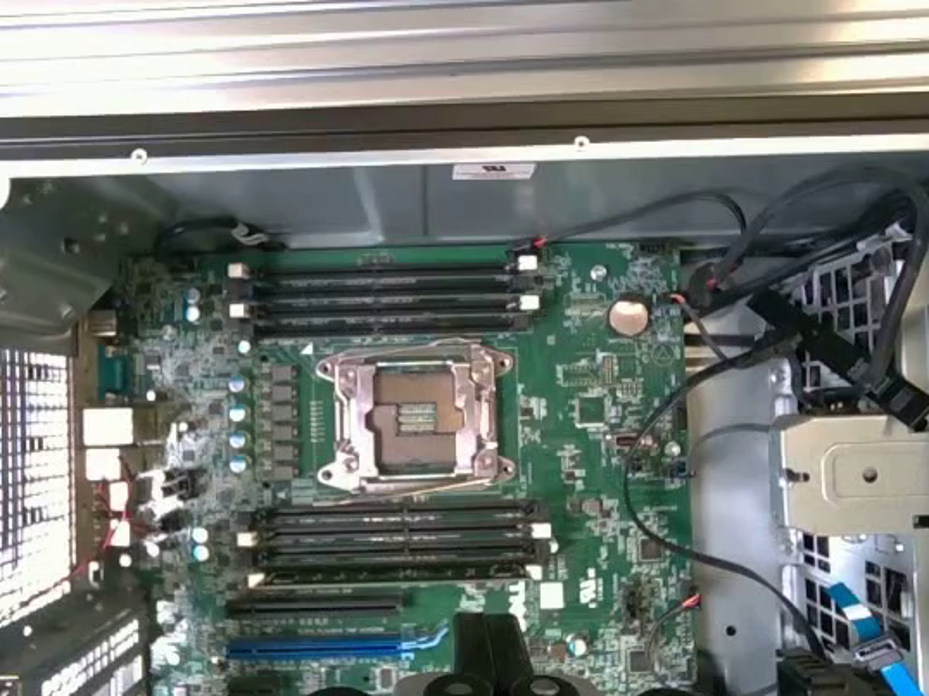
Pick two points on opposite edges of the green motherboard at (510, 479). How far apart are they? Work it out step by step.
Physical span ≈ 26.0 cm
Endpoints: (187, 505), (685, 466)
Span in the image = sqrt((685 - 187)^2 + (505 - 466)^2) = 500 px
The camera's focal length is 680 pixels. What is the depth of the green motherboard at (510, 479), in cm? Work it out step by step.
Distance from the camera = focal length * physical span / span in the image = 680 * 26.0 / 500 = 35.4 cm
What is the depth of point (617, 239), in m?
0.353
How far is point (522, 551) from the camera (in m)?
0.345
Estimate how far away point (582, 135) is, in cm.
21.0
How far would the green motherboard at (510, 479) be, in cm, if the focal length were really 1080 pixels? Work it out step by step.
Distance from the camera = focal length * physical span / span in the image = 1080 * 26.0 / 500 = 56.2 cm
